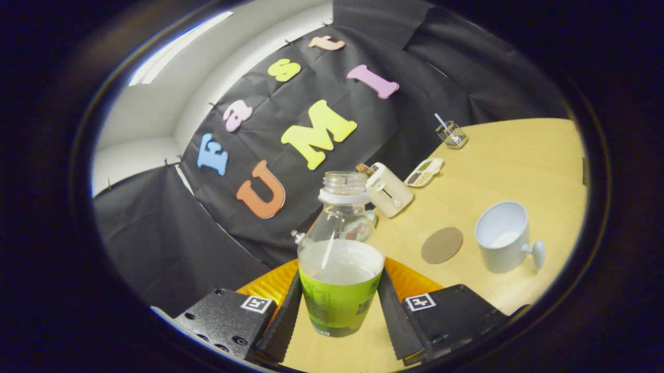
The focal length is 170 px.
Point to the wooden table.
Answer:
[519,171]

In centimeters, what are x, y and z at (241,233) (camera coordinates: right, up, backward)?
(-60.2, -31.7, -90.4)

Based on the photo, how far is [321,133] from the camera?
815mm

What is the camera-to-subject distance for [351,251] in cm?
9.2

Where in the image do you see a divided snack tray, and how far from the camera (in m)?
(424,172), 0.588 m

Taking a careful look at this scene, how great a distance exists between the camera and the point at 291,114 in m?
0.826

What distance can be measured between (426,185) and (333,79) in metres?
0.805

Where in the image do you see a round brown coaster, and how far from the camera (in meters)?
[441, 245], 0.273 meters

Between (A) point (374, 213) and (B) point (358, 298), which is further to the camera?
(A) point (374, 213)

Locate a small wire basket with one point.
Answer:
[452, 134]

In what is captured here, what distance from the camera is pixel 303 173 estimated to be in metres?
0.861

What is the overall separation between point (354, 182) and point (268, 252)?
1.051 m

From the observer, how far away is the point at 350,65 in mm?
701

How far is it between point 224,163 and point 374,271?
117.2cm

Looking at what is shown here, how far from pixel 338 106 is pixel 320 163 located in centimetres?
36.8

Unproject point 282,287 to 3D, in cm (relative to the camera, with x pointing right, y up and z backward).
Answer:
(-3.5, -7.2, -8.6)

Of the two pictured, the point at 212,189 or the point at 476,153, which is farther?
the point at 212,189

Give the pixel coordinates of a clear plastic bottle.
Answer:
(338, 259)

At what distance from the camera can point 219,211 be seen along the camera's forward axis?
90.3 centimetres

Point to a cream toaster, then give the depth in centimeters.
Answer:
[388, 188], 51.1 centimeters

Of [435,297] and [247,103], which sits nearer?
[435,297]

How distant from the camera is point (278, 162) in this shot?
876 millimetres

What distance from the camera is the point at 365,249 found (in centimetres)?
9.4
